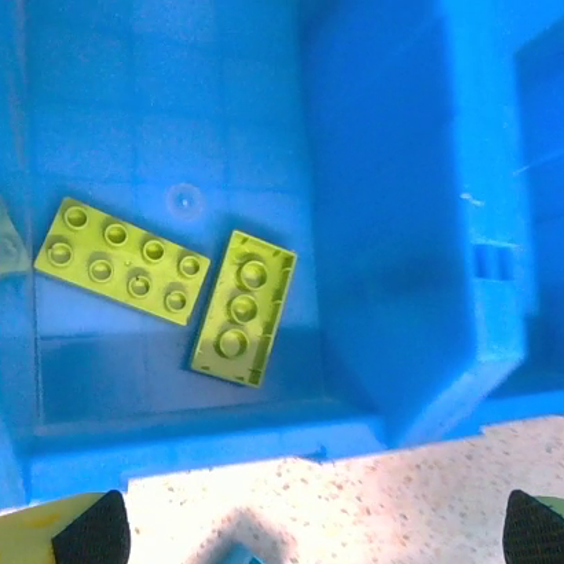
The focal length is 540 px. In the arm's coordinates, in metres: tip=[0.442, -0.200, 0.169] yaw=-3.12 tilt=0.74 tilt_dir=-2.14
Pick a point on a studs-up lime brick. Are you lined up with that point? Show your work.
Studs-up lime brick: pixel (94, 251)
Spot straight below the gripper: (186, 457)
Error right in the image ~ -0.030 m
Error up in the image ~ 0.079 m
Image right, in the arm's axes = (cos(yaw), sin(yaw)) = (cos(-3.12), sin(-3.12)) = (-1.000, -0.022)
Image up, in the arm's axes = (-sin(yaw), cos(yaw)) = (0.022, -1.000)
Move = error right * image right + error up * image up = -0.030 * (-1.000, -0.022) + 0.079 * (0.022, -1.000) = (0.032, -0.078) m
Target = tip + move = (0.442, -0.200) + (0.032, -0.078) = (0.474, -0.278) m
Distance to move = sqrt(0.032**2 + (-0.078)**2) = 0.084 m
Lined up (within 0.02 m)? 0.084 >= 0.02, so no
